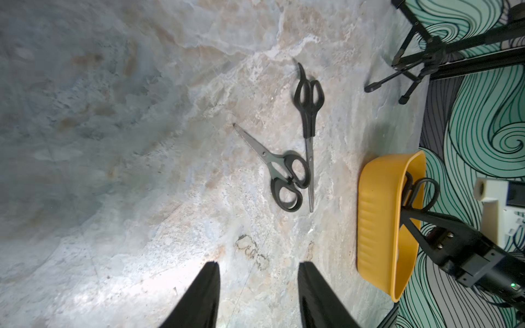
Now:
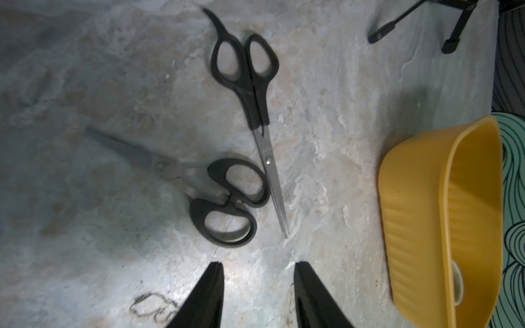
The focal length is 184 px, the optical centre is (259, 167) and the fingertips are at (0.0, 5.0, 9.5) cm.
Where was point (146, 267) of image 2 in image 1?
[246, 217]
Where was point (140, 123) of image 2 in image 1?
[256, 125]
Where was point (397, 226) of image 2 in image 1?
[369, 213]
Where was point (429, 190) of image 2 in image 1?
[391, 192]
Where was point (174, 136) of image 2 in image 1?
[270, 136]
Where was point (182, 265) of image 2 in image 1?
[262, 219]
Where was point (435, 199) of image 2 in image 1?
[394, 199]
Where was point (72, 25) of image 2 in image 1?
[237, 61]
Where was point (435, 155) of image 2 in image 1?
[395, 170]
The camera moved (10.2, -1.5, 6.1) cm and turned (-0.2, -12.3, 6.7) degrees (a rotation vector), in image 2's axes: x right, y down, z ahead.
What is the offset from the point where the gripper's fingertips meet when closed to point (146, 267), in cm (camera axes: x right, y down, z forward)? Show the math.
In image 1: (246, 217)
Lens distortion: small
With the camera's turn undone = (246, 217) rotated by (0.2, 12.3, -6.7) degrees = (292, 216)
Shift in x = 292 - 146 = 146 px
Pixels from centre = 292 - 259 = 33 px
Depth = (focal length * move right - pixels from centre * move ahead) / shift = (184 * 10.2 - 33 * 6.1) / 146 = (1876.8 - 201.3) / 146 = 1675.5 / 146 = 11.5 cm
Right of the camera ~ -7.1 cm
Down from the camera ~ 5.8 cm
From the fingertips = (right, down, depth) - fingertips = (-7.1, 5.8, 11.5) - (0.0, 5.0, 9.5) = (-7.1, 0.8, 2.0) cm
Between the fingers? no
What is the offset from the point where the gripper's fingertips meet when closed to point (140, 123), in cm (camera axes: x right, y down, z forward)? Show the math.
In image 1: (256, 125)
Lens distortion: small
With the camera's turn undone = (256, 125) rotated by (0.2, 12.3, -6.7) degrees = (291, 122)
Shift in x = 291 - 140 = 151 px
Pixels from centre = 291 - 259 = 32 px
Depth = (focal length * move right - pixels from centre * move ahead) / shift = (184 * 10.2 - 32 * 6.1) / 151 = (1876.8 - 195.2) / 151 = 1681.6 / 151 = 11.1 cm
Right of the camera ~ -7.1 cm
Down from the camera ~ -2.5 cm
From the fingertips = (right, down, depth) - fingertips = (-7.1, -2.5, 11.1) - (0.0, 5.0, 9.5) = (-7.1, -7.5, 1.6) cm
Between the fingers? no
